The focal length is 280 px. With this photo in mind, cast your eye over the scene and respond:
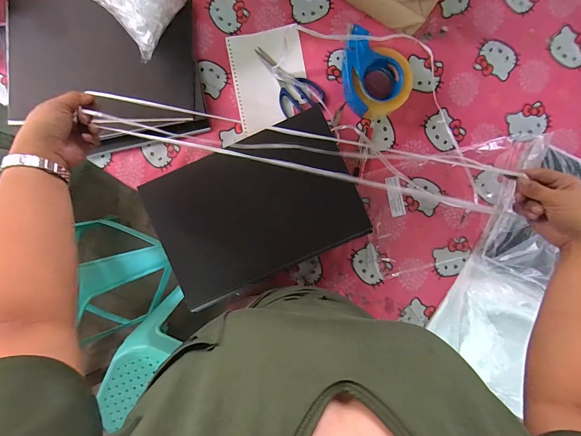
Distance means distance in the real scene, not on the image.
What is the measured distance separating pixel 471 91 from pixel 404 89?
0.161 meters

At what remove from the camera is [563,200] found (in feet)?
1.255

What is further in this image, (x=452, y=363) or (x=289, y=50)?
(x=289, y=50)

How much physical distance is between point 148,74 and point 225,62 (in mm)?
187

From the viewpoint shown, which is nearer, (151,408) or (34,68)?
(151,408)

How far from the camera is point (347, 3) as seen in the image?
58.5 centimetres

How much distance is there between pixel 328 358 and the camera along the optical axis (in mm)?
218

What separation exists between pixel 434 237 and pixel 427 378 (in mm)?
446

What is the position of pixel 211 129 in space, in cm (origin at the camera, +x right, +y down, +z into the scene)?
(-16.4, -18.4, 59.1)

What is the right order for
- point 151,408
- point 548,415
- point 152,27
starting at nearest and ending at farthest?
point 151,408 → point 548,415 → point 152,27

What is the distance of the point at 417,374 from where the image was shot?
209 millimetres

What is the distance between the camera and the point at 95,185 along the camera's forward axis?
54.76 inches

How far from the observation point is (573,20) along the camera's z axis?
57.1 cm

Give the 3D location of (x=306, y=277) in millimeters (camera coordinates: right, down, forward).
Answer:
(33, 126, 602)

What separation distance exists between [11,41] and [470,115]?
93.4 centimetres

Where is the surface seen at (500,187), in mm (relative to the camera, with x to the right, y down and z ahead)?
(427, -61, 576)

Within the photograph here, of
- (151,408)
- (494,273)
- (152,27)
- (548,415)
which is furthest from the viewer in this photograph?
(494,273)

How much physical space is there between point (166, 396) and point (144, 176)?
51.6cm

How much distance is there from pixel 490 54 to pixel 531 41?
0.269ft

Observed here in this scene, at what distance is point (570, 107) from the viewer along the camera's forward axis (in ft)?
1.890

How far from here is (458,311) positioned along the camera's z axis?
22.98 inches

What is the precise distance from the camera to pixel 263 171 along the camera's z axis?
61.3 centimetres

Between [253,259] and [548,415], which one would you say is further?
[253,259]
